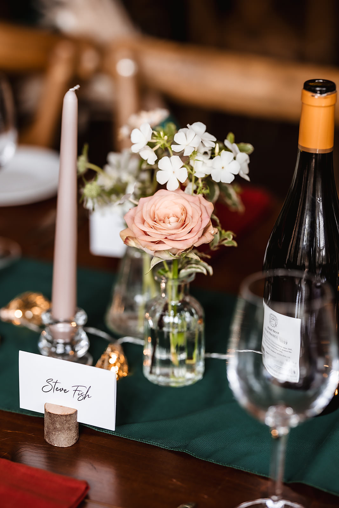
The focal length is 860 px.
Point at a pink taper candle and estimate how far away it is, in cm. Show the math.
Location: (66, 215)
Endpoints: (62, 319), (70, 89)
Apparent span = √((70 - 62)² + (319 - 89)²) = 230 px
Physical span ≈ 21.3 cm
Distance from the camera = focal length · physical span / apparent span = 860 · 21.3 / 230 = 79.6 cm
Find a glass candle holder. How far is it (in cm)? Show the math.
Location: (65, 338)
Endpoints: (41, 319), (92, 358)
Apparent span = √((92 - 41)² + (358 - 319)²) = 64 px
Physical span ≈ 6.3 cm
Distance from the camera = focal length · physical span / apparent span = 860 · 6.3 / 64 = 84.7 cm
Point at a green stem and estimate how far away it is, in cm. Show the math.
Location: (173, 312)
Endpoints: (173, 259), (175, 364)
Apparent span = √((175 - 173)² + (364 - 259)²) = 105 px
Physical span ≈ 10.2 cm
Distance from the camera = focal length · physical span / apparent span = 860 · 10.2 / 105 = 83.5 cm
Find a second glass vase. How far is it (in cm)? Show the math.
Location: (173, 335)
Endpoints: (173, 386), (175, 279)
Apparent span = √((175 - 173)² + (386 - 279)²) = 107 px
Physical span ≈ 10.3 cm
Distance from the camera = focal length · physical span / apparent span = 860 · 10.3 / 107 = 82.8 cm
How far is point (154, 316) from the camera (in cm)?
83.5
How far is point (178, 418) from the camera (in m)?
0.797
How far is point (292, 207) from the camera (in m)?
0.828
